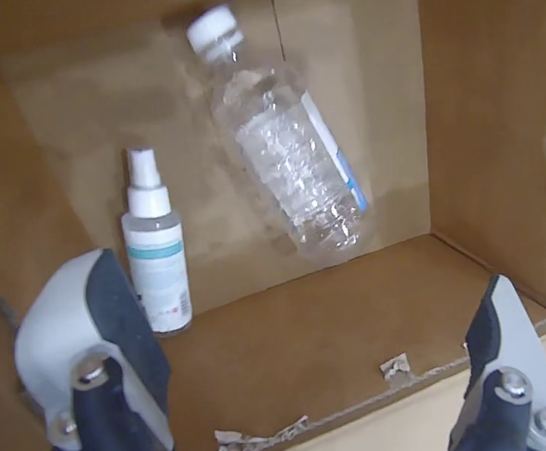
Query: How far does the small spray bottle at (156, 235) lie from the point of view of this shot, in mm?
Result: About 258 mm
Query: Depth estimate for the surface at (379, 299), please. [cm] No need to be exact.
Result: About 28 cm
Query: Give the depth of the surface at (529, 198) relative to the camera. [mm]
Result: About 215 mm
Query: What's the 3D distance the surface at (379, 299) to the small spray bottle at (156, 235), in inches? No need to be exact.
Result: About 7 in
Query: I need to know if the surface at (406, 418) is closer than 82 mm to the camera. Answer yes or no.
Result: No
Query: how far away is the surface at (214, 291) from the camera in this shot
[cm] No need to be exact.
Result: About 32 cm
